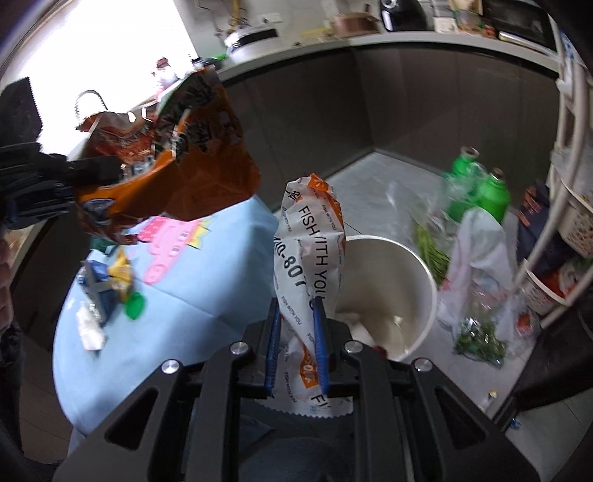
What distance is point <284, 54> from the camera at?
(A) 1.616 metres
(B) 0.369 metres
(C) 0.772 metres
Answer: (C) 0.772 metres
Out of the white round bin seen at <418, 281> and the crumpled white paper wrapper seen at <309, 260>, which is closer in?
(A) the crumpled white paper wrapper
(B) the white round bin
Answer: (A) the crumpled white paper wrapper
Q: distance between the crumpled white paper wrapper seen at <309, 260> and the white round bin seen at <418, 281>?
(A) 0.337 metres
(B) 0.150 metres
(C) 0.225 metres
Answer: (C) 0.225 metres
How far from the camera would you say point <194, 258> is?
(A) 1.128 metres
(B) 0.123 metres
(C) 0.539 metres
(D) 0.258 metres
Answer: (D) 0.258 metres
